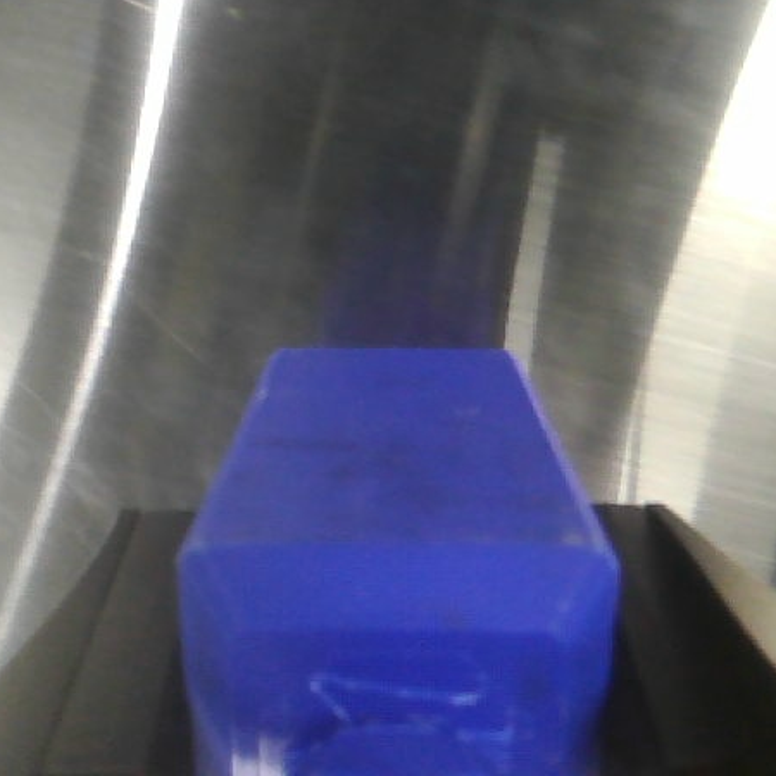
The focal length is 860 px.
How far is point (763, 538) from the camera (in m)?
0.20
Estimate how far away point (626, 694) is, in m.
0.08
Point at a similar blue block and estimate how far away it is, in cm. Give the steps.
Pixel: (399, 573)
Edges: (180, 563), (616, 563)
Size in the image = 616 − 180 = 436 px
Real size ≈ 3.8 cm
Depth = focal length × real size ÷ size in the image = 860 × 3.8 ÷ 436 = 7.5 cm
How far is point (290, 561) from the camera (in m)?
0.08
